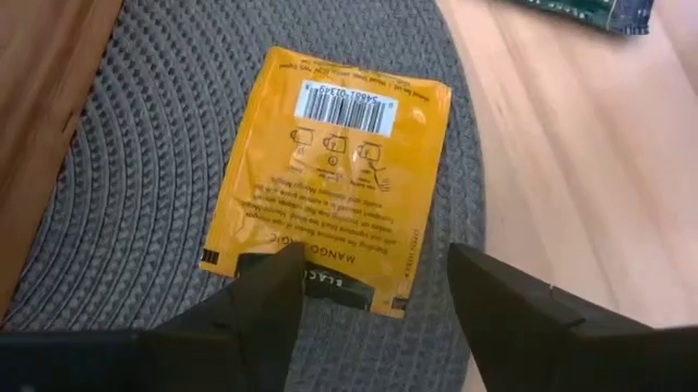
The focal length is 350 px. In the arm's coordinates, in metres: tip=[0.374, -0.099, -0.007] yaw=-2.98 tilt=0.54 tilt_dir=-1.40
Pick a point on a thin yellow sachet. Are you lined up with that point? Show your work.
Thin yellow sachet: at (328, 186)
Going straight down, the gripper lands at: (380, 258)
Error right in the picture ≈ -0.016 m
Error up in the picture ≈ 0.022 m
Picture right, in the arm's axes = (cos(yaw), sin(yaw)) = (cos(-2.98), sin(-2.98)) = (-0.987, -0.161)
Picture up, in the arm's axes = (-sin(yaw), cos(yaw)) = (0.161, -0.987)
Move = error right × picture right + error up × picture up = -0.016 × (-0.987, -0.161) + 0.022 × (0.161, -0.987) = (0.019, -0.019) m
Goal = tip + move = (0.374, -0.099) + (0.019, -0.019) = (0.393, -0.118) m
Length of the move = √(0.019² + (-0.019)²) = 0.027 m
Lined up (within 0.02 m)? 0.027 ≥ 0.02, so no
